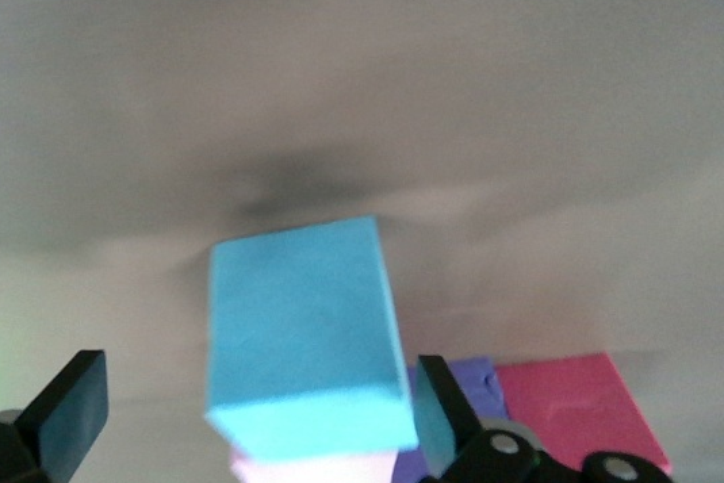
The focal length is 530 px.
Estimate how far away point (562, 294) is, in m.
0.23
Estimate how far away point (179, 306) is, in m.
0.23
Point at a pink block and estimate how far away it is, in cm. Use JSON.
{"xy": [343, 474], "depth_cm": 20.9}
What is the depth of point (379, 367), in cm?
14.8
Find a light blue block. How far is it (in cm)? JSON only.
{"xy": [307, 380], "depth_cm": 14.9}
